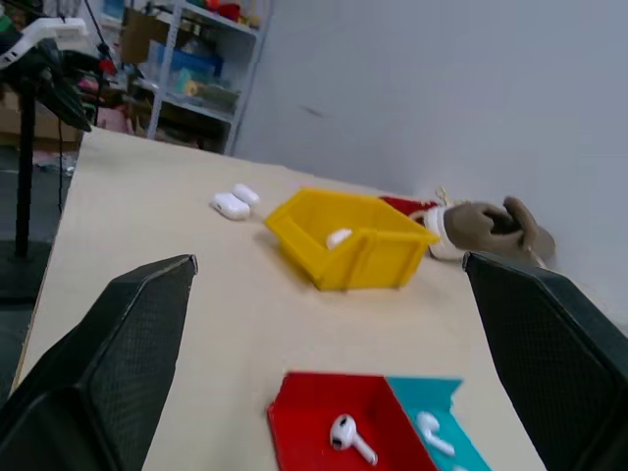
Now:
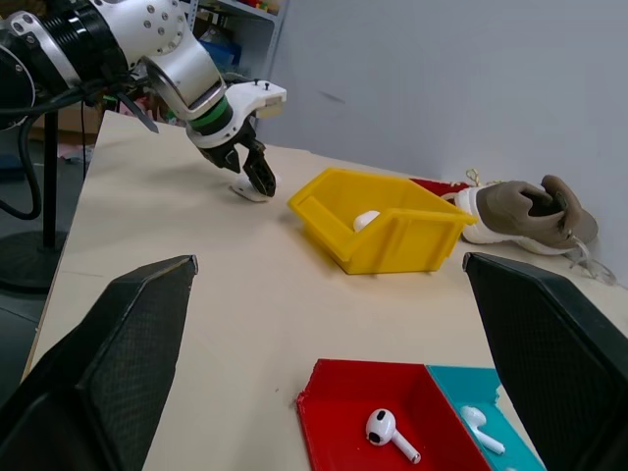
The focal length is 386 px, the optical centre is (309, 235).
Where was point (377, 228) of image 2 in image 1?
[347, 247]
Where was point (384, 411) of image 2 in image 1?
[346, 418]
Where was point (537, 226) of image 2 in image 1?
[498, 243]
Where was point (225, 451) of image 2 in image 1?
[200, 456]
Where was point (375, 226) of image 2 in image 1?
[345, 245]
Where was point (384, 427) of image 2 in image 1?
[345, 432]
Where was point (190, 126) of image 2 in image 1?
moved
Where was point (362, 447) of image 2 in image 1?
[326, 452]
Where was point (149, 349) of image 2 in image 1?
on the gripper
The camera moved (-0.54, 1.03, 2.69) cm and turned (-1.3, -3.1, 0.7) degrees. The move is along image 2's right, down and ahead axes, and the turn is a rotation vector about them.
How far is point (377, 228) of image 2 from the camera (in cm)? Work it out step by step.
Same point in image 1: (347, 247)
Lens distortion: small
With the camera's turn undone = (347, 247) rotated by (1.3, 3.1, -0.7) degrees = (368, 238)
Parallax in y = 238 - 228 = 10 px
Pixels from centre = 238 - 235 = 3 px
Depth = (focal length × move down - pixels from centre × move ahead) / parallax = (386 × 1.03 - 3 × 2.69) / 10 = (397.58 - 8.07) / 10 = 389.51 / 10 = 39.0 cm
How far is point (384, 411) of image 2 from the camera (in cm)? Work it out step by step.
Same point in image 1: (346, 418)
Lens distortion: small
With the camera's turn undone = (346, 418) rotated by (1.3, 3.1, -0.7) degrees = (369, 408)
Parallax in x = 369 - 384 = -15 px
Pixels from centre = 369 - 309 = 60 px
Depth = (focal length × move right - pixels from centre × move ahead) / parallax = (386 × (-0.54) - 60 × 2.69) / (-15) = (-208.44 - 161.4) / (-15) = -369.84 / (-15) = 24.7 cm
